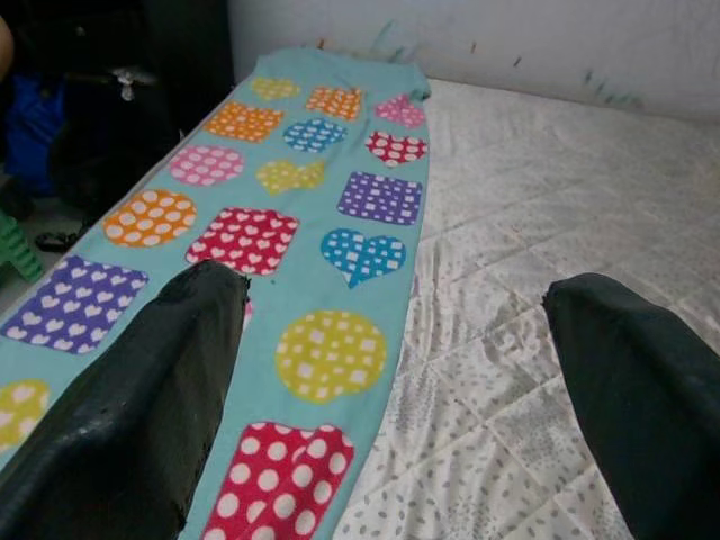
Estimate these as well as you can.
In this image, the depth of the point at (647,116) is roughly 116.4 cm.
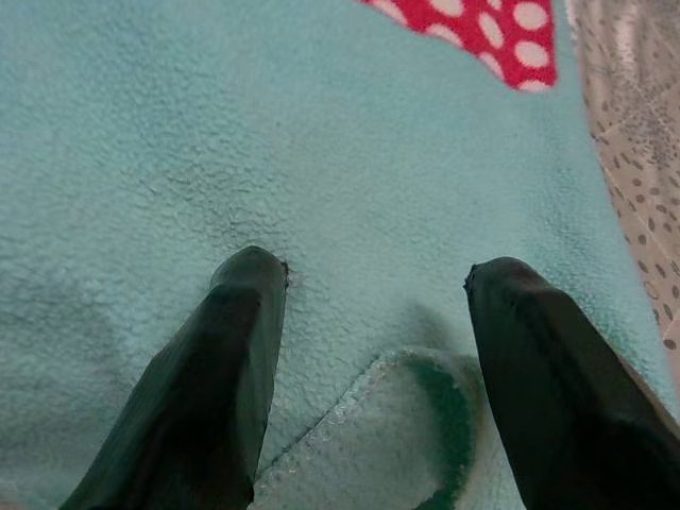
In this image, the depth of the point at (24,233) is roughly 8.2 cm.
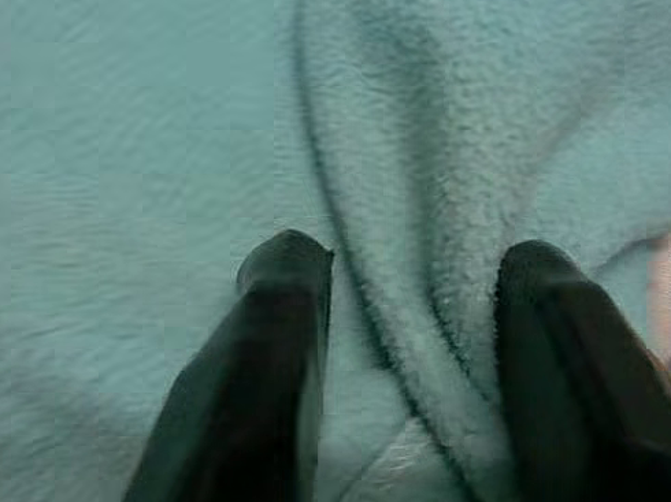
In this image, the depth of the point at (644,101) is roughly 11.3 cm.
